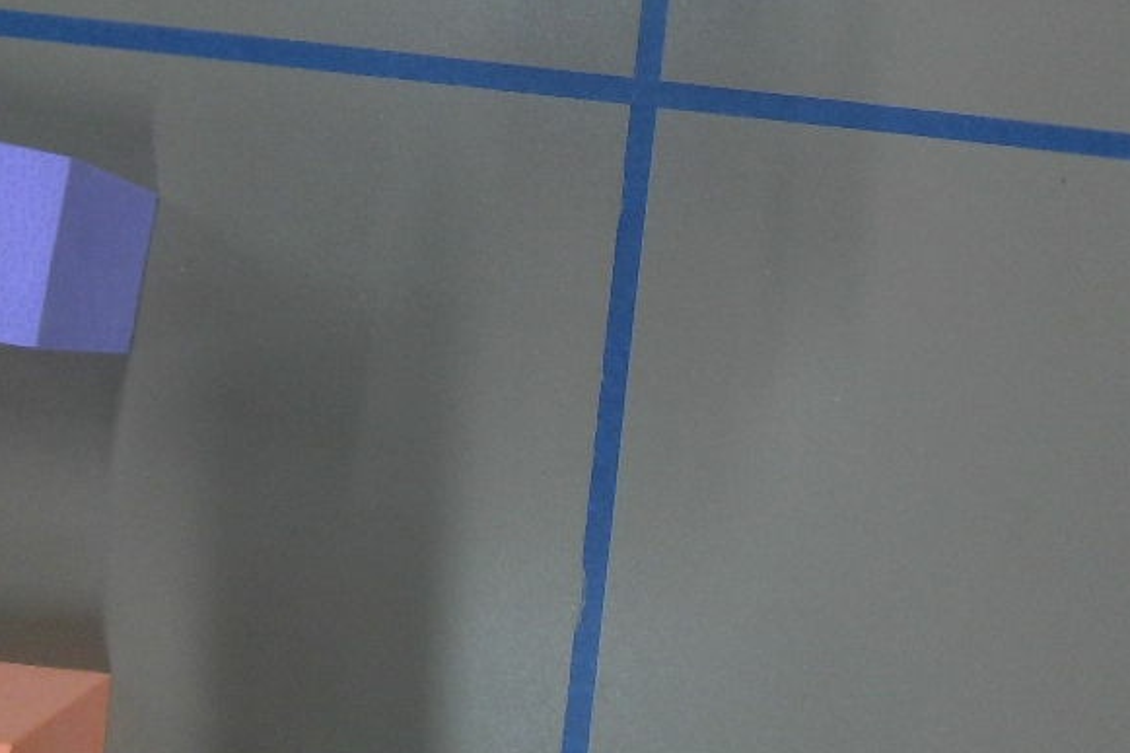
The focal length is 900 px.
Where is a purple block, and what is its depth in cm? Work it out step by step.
Location: (55, 228)
Opposite edges: (28, 345), (62, 156)
Span in the image = sqrt((62 - 28)^2 + (345 - 156)^2) = 192 px
Real span: about 6.0 cm
Distance from the camera = focal length * real span / span in the image = 900 * 6.0 / 192 = 28.1 cm
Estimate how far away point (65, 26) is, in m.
0.336
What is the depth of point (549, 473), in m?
0.344
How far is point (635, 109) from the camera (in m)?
0.343
